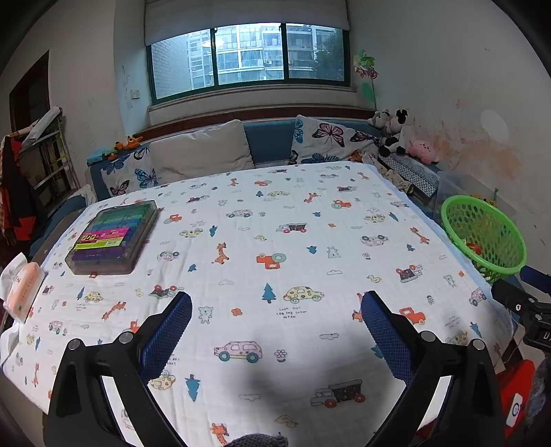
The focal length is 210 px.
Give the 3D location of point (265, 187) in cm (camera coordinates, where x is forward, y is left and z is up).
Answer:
(53.0, 2.4, 11.7)

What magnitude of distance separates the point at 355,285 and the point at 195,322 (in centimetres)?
22.2

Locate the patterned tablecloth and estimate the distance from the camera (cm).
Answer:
(276, 241), 36.1 cm

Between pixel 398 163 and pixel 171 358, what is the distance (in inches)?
57.26

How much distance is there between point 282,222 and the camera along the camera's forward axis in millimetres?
405

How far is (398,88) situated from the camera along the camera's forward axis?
109.6cm

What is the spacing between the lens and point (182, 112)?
1594 millimetres

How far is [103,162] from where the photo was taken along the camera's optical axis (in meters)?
1.08

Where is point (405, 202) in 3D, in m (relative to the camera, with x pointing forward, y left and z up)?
(0.447, -0.323, 0.078)

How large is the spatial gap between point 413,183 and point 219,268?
119.3cm

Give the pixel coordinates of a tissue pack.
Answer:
(22, 289)

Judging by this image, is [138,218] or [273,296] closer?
[273,296]

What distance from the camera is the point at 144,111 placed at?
4.727ft

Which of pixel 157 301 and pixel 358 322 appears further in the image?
pixel 157 301

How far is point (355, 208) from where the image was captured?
433mm

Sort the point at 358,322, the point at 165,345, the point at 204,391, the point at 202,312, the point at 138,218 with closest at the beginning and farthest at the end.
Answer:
the point at 165,345
the point at 204,391
the point at 358,322
the point at 202,312
the point at 138,218

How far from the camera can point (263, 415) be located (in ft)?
0.49

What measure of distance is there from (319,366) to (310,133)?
125.5 cm

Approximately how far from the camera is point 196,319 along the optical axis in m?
0.24
